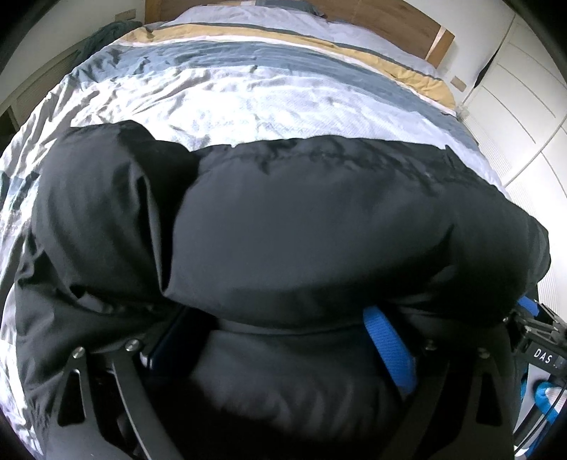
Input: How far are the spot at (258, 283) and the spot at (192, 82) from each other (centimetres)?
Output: 41 centimetres
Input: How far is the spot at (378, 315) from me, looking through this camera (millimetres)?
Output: 94 millimetres
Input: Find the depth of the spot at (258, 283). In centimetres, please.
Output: 9 centimetres
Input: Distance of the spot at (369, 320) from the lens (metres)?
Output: 0.10 metres
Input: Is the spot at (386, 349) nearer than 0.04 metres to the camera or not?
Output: no
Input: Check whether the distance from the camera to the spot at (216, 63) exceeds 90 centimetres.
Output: no
